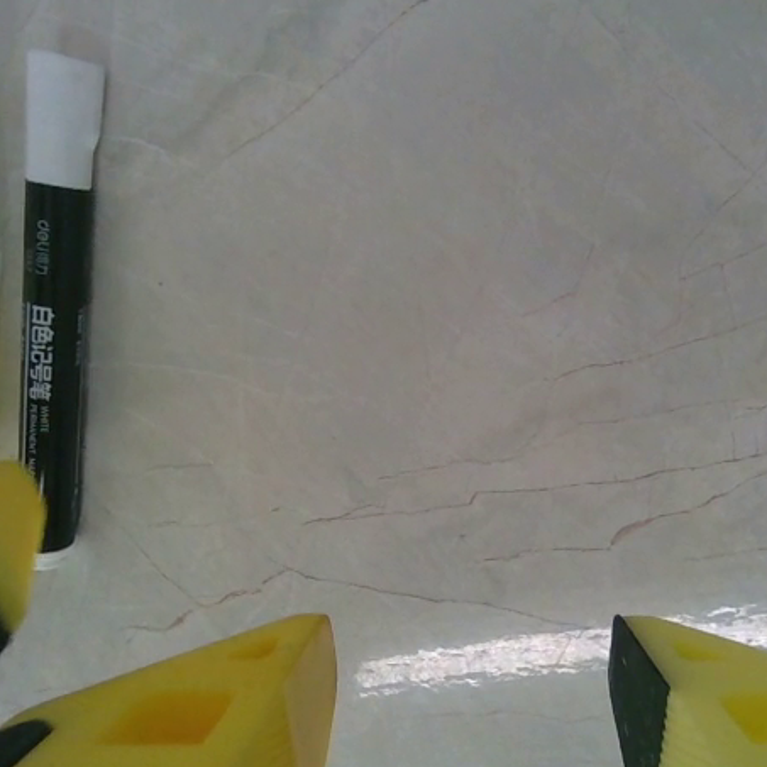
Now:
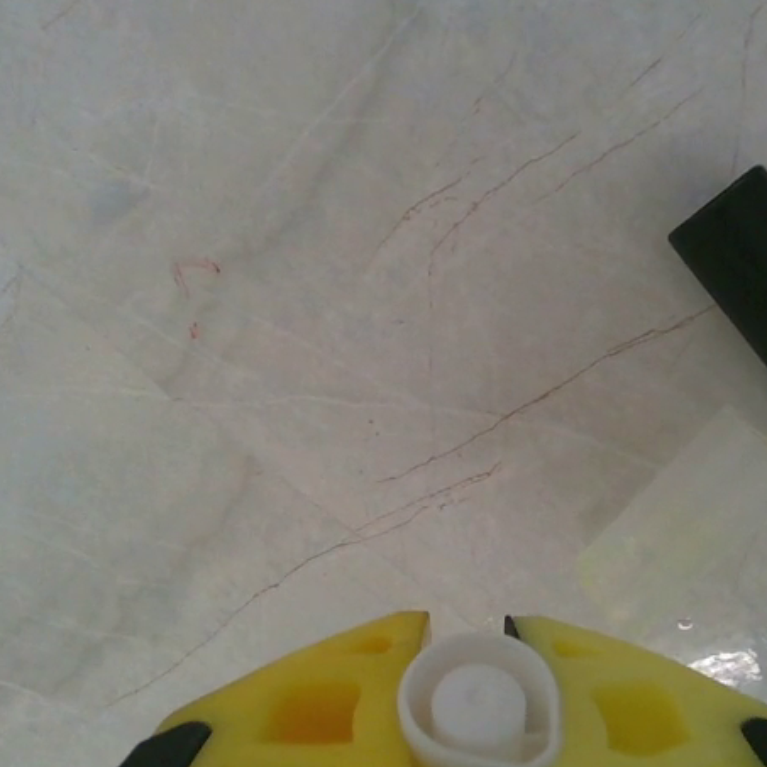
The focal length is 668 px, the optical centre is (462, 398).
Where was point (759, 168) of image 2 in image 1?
out of view
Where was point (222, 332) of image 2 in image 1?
out of view
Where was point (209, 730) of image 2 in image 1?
on the gripper
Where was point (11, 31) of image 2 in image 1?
out of view
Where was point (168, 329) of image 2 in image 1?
out of view
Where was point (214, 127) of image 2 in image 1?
out of view
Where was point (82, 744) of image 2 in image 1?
[192, 203]
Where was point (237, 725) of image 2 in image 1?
on the gripper
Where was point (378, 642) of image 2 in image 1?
on the gripper
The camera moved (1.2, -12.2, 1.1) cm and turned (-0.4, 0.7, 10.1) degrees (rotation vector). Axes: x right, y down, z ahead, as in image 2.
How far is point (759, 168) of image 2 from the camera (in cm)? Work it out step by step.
In image 1: out of view, so can't triangulate
Depth by eye ≈ 8.7 cm
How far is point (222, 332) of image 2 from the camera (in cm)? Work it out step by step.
In image 1: out of view, so can't triangulate
Depth by eye ≈ 12.1 cm
